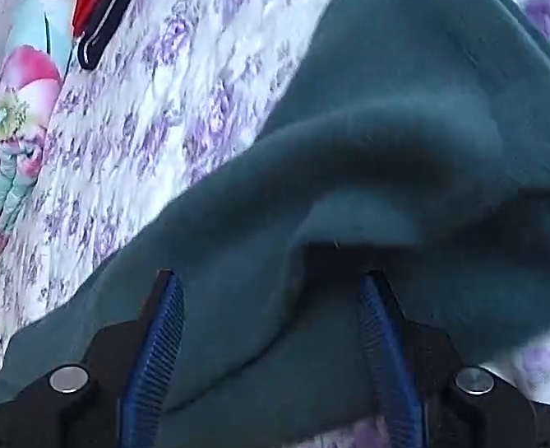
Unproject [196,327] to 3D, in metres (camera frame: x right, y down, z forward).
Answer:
(-0.027, 0.036, 0.171)

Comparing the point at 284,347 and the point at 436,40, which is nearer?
the point at 436,40

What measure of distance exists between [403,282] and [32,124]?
723 millimetres

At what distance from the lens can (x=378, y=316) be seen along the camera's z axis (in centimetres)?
9.9

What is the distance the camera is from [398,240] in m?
0.11

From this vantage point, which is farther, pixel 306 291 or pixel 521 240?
pixel 306 291

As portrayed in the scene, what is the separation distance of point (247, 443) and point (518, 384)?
9.6cm

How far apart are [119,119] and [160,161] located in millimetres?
136

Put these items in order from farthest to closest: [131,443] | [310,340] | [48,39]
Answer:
1. [48,39]
2. [310,340]
3. [131,443]

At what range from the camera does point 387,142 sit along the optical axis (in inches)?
4.15

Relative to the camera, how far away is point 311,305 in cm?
13.4

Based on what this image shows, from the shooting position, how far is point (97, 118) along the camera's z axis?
0.52 m

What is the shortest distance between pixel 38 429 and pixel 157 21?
1.262 ft

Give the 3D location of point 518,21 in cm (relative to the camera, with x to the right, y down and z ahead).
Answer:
(5.3, -4.2, 9.4)

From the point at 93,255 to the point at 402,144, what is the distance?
31.9cm

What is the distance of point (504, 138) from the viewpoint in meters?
0.09

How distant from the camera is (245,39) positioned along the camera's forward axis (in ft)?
0.77

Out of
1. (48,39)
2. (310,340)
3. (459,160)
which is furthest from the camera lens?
(48,39)

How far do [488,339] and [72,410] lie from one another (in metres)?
0.08

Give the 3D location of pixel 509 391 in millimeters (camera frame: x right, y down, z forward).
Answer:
(37, 28, 73)

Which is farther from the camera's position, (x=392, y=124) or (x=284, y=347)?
(x=284, y=347)

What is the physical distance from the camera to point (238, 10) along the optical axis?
25.2 cm

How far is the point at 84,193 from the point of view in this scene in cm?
48.1
